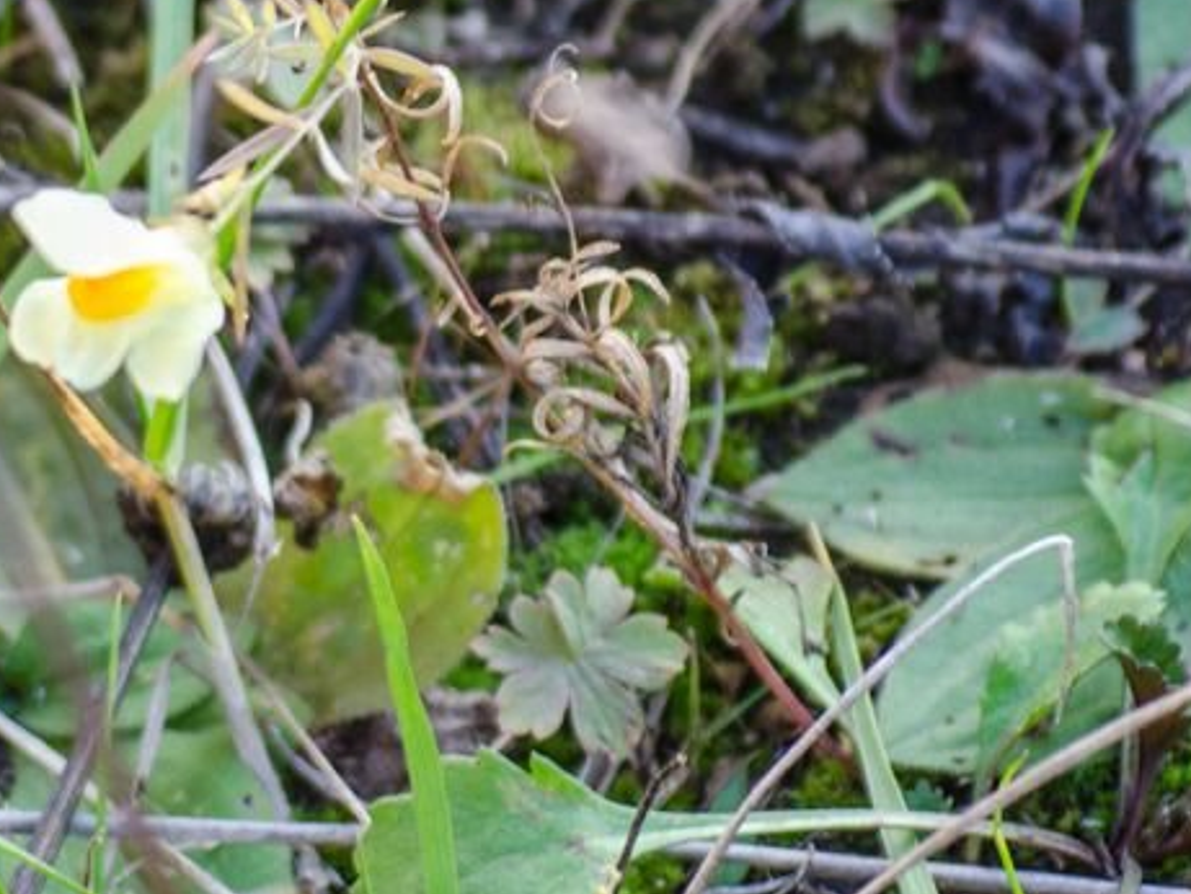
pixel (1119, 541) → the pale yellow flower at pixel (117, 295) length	0.090 m
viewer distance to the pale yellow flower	0.261 m
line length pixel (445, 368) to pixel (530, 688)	0.039 m
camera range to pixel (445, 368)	0.314 m
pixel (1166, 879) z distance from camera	0.277 m
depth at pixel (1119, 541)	0.294 m
